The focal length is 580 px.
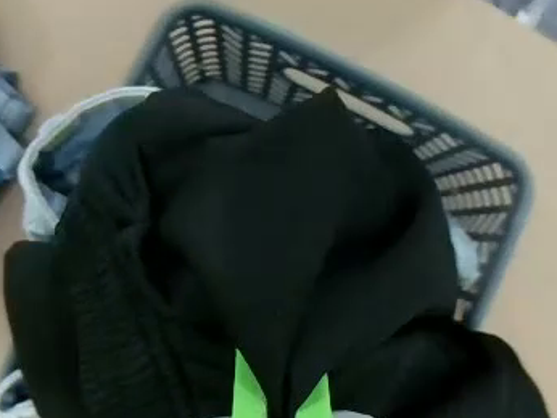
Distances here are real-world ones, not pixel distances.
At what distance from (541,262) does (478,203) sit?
12.3cm

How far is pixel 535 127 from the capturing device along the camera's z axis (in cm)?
43.2

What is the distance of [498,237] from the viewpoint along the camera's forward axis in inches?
12.17

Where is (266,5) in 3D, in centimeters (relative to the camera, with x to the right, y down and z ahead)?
(-1.0, -15.2, 42.0)

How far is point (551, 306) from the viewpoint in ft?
1.408

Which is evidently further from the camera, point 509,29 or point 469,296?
point 509,29

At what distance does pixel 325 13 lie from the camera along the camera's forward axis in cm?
42.3

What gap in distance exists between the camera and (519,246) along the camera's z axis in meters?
0.429

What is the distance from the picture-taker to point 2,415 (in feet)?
0.897

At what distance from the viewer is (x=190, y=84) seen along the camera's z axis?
1.307ft

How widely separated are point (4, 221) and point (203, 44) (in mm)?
201

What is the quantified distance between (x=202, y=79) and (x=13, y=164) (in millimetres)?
143

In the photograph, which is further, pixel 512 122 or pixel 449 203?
pixel 512 122

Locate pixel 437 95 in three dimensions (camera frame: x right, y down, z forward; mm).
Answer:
(119, -87, 427)

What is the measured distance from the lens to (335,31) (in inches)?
16.66

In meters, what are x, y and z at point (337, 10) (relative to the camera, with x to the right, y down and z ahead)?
(0.043, -0.150, 0.424)

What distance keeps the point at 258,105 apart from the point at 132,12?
120 millimetres

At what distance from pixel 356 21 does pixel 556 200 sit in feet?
0.692

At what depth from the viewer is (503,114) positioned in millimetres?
431

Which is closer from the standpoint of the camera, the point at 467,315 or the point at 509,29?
the point at 467,315

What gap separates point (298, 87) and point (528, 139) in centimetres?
20.1

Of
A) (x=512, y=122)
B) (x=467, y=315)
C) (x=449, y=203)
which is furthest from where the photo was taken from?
(x=512, y=122)

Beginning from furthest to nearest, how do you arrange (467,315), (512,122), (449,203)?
(512,122) > (449,203) > (467,315)
